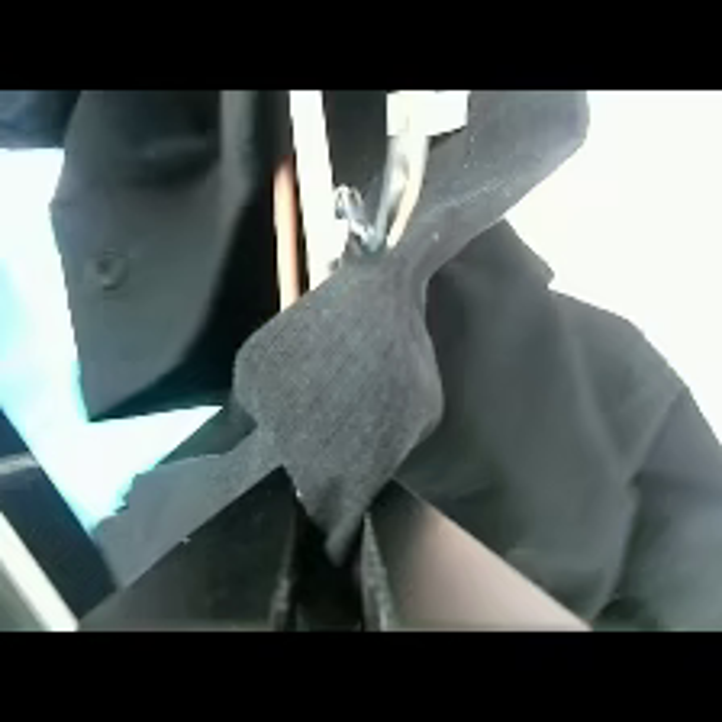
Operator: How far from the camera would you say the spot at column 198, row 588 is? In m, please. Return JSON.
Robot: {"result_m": 0.107}
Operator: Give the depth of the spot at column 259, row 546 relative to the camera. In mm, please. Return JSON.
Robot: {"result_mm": 125}
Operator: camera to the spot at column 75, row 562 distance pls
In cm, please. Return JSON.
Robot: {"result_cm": 44.8}
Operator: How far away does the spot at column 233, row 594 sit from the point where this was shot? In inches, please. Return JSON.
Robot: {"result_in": 4.3}
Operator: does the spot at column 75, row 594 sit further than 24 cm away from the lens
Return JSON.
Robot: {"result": true}
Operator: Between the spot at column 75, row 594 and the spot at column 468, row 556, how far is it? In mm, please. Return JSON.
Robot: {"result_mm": 380}
